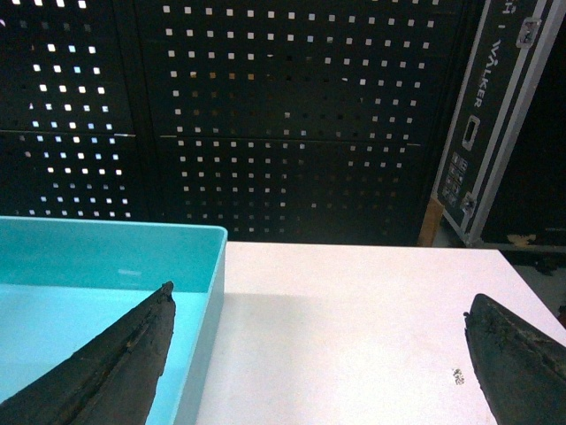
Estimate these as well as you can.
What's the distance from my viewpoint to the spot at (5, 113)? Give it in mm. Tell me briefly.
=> I'd estimate 712 mm.
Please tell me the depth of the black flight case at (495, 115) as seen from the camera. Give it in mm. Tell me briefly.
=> 1421 mm, roughly.
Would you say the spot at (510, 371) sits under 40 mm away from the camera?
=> No
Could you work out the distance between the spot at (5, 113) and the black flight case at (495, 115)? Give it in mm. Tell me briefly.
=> ~1589 mm
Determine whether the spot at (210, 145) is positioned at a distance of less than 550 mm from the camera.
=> No
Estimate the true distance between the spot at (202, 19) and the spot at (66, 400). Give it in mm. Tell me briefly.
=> Roughly 706 mm in a straight line.
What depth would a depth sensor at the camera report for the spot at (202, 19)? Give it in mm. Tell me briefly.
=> It's about 635 mm away.
